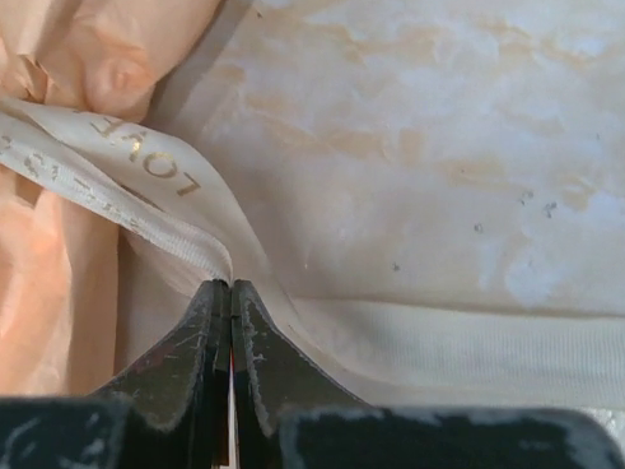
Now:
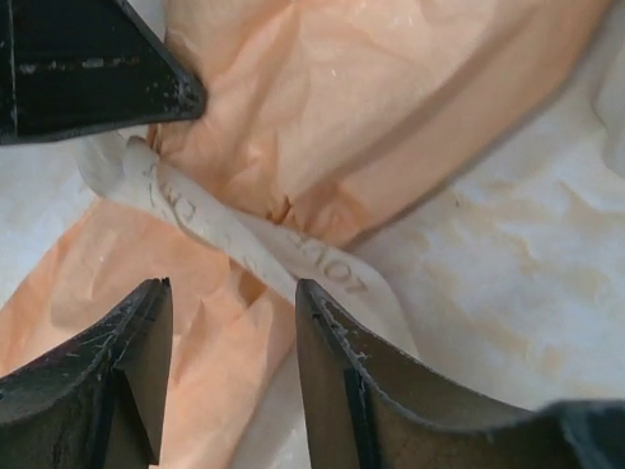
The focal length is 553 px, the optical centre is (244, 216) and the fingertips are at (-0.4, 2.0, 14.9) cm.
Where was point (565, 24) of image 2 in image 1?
out of view
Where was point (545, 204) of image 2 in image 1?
out of view
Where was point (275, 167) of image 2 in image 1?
[3, 29]
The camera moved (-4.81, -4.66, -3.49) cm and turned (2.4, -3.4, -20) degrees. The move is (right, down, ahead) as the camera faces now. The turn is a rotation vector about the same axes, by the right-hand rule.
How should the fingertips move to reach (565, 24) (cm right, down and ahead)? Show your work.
Match in image 1: out of view, so can't triangulate
Depth: about 16.6 cm
Right of the camera: about 9.8 cm
Down from the camera: about -5.8 cm
From the fingertips = (right, down, depth) - fingertips = (9.8, -5.8, 16.6) - (-0.4, 2.0, 14.9) = (10.2, -7.8, 1.7) cm
If I closed now, would that point be between the fingertips? no
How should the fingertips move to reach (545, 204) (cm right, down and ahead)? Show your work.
Match in image 1: out of view, so can't triangulate
Depth: about 20.8 cm
Right of the camera = (x - centre x) * depth / focal length = (545 - 244) * 20.8 / 553 = 11.3 cm
Down from the camera = (y - centre y) * depth / focal length = (204 - 216) * 20.8 / 553 = -0.5 cm
From the fingertips = (right, down, depth) - fingertips = (11.3, -0.5, 20.8) - (-0.4, 2.0, 14.9) = (11.7, -2.5, 5.9) cm
If I closed now, would that point be between the fingertips? no
